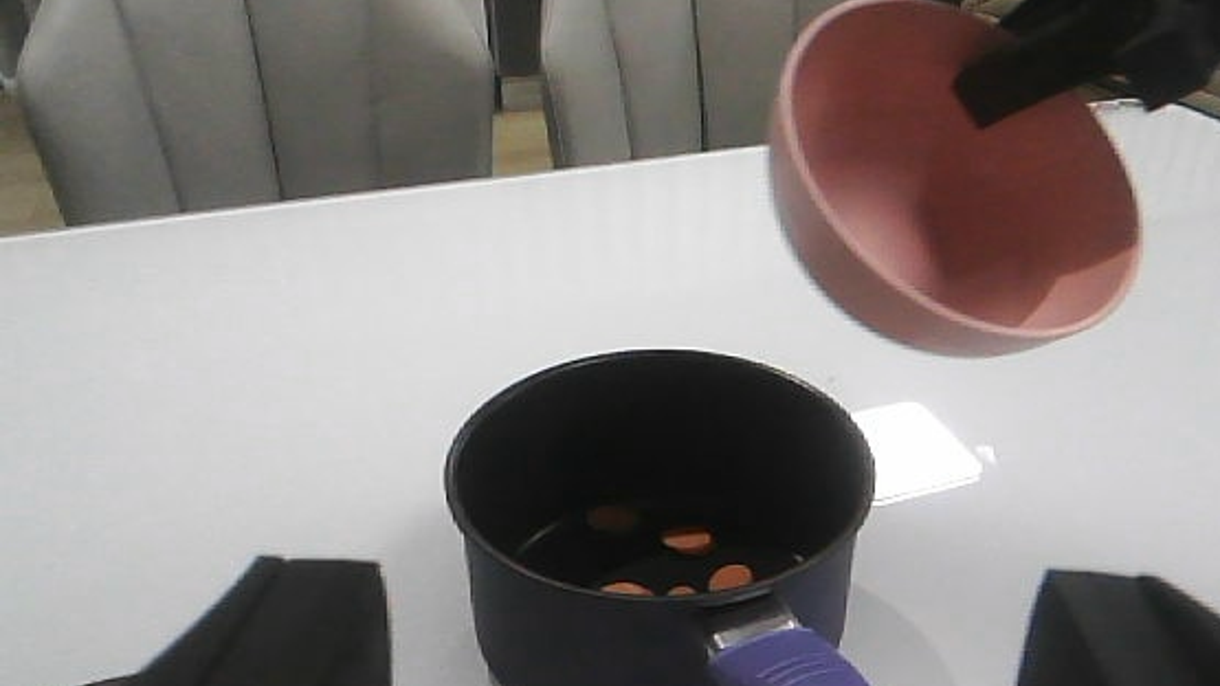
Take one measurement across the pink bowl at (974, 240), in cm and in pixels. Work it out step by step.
Physical size ~ 12.4 cm
Opposite edges: (789, 54), (1096, 322)
Size in pixels = sqrt((1096 - 789)**2 + (322 - 54)**2) = 408 px
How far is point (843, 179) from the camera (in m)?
0.377
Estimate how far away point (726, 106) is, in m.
1.407
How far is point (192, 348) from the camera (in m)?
0.667
